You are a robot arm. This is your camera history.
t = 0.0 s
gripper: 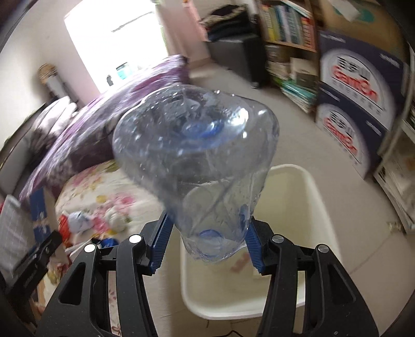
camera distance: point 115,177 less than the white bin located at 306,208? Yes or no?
no
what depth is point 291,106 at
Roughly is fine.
That's 783 millimetres.
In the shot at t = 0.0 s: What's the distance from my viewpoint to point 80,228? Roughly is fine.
The depth is 278 millimetres.
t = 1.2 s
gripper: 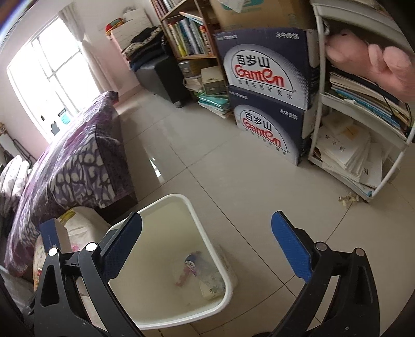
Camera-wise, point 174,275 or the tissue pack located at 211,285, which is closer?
the tissue pack located at 211,285
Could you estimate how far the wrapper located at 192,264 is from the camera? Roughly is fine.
Estimated at 392 millimetres.
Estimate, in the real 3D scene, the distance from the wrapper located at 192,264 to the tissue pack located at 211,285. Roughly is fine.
83 millimetres or so.
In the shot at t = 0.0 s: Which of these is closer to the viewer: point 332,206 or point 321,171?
point 332,206
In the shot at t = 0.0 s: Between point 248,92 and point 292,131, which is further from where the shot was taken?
Point 248,92 is further away.
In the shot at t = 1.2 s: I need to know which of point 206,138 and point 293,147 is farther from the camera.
Point 206,138 is further away.
